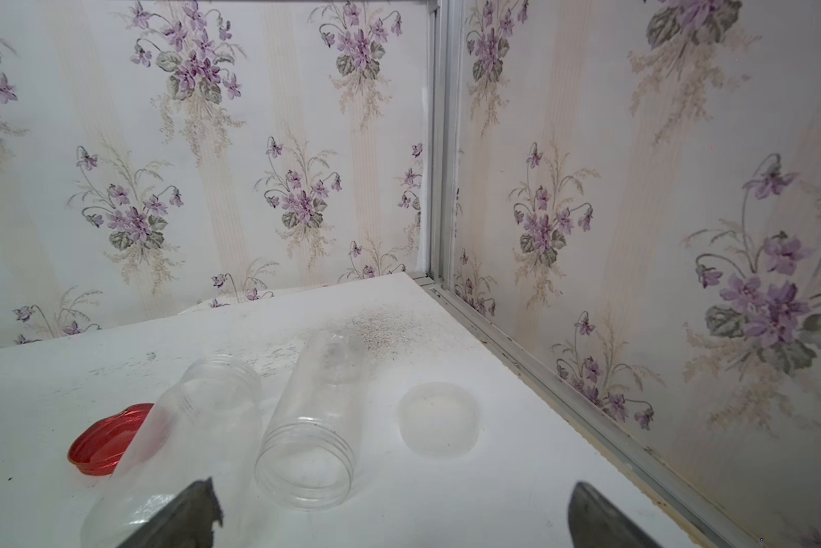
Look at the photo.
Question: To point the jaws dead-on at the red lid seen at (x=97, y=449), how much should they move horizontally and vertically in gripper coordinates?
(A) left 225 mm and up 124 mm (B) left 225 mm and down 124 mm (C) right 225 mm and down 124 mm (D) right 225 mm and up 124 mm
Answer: B

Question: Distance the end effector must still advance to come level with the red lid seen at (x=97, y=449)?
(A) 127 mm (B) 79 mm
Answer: A

